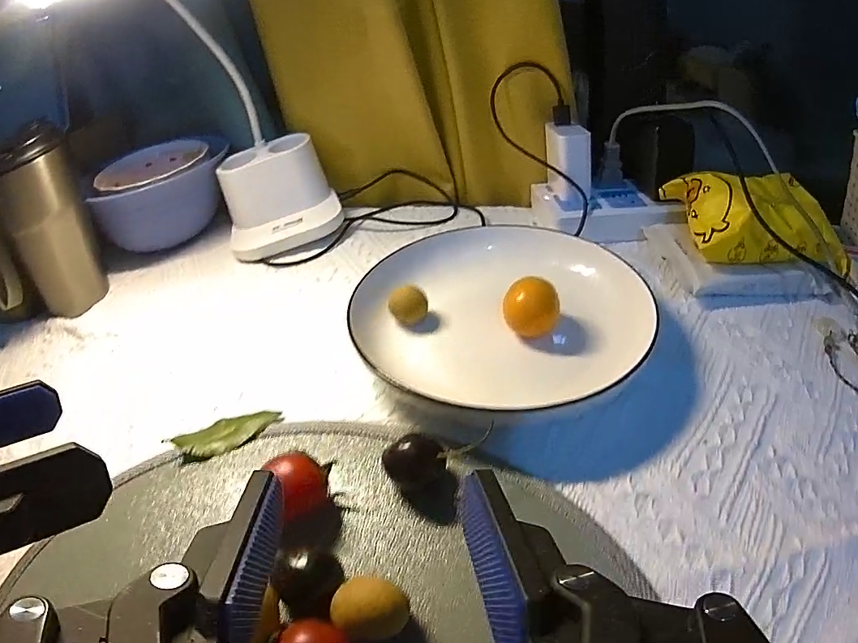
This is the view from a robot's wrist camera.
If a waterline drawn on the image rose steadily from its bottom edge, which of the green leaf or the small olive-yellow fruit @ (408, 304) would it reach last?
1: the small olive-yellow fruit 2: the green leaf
1
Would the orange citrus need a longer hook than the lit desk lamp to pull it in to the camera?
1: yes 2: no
2
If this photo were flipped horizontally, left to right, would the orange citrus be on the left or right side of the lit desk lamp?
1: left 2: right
1
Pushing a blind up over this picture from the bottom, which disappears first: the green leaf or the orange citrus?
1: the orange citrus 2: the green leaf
2
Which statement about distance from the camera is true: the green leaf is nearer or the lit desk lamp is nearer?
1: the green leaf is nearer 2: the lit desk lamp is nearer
1
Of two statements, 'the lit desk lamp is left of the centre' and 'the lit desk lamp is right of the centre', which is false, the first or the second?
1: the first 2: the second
2
